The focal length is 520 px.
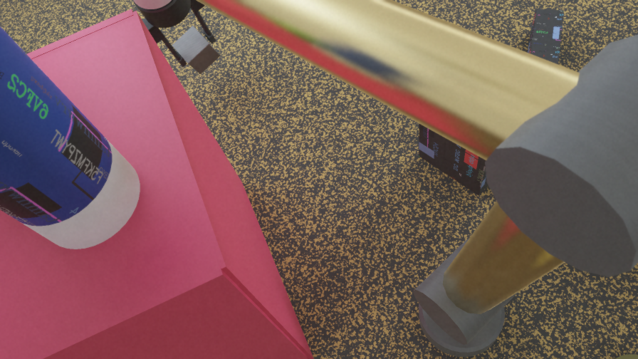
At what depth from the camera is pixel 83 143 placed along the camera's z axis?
0.312m

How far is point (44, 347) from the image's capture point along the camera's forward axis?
1.085 feet

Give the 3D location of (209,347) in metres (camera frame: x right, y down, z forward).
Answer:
(-0.090, 0.139, 0.433)

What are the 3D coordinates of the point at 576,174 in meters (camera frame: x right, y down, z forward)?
(0.094, -0.002, 0.191)

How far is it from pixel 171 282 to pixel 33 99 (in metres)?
0.138

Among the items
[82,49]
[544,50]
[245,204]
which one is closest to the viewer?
[82,49]

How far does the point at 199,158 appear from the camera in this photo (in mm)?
439

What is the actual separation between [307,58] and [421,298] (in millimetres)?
297

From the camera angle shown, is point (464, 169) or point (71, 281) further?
point (464, 169)

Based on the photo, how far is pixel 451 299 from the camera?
0.488 m

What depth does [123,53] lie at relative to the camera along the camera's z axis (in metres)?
0.449

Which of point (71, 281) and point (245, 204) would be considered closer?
point (71, 281)

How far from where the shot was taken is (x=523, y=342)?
589 mm

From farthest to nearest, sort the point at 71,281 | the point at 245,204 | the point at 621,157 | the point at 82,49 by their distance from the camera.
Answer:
the point at 245,204 > the point at 82,49 > the point at 71,281 > the point at 621,157

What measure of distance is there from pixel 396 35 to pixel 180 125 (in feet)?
0.702

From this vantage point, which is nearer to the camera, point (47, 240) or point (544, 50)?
point (47, 240)

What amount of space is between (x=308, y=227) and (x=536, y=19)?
1.442 ft

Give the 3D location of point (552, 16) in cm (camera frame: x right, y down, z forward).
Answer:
(33.2, -23.2, 74.5)

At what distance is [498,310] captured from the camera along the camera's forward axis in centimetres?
50.8

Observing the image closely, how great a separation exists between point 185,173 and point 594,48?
659mm

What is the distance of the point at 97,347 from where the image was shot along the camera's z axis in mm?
347

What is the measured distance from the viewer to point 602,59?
22.7cm

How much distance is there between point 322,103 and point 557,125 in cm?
60.6
